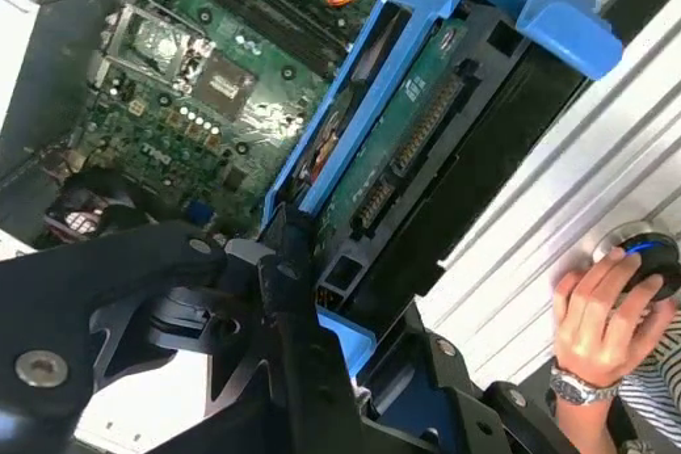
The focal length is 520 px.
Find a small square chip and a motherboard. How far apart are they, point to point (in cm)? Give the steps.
Small square chip: at (223, 88), depth ≈ 42.8 cm
Motherboard: at (200, 108), depth ≈ 43.9 cm
Offset across the image ≈ 2.5 cm
Depth offset = 43.9 - 42.8 = 1.1 cm
Distance = sqrt(offset across the image^2 + depth offset^2) = sqrt(2.5^2 + 1.1^2) = 2.7 cm
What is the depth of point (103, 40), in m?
0.395
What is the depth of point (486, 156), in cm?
11.1
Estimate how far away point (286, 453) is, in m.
0.073
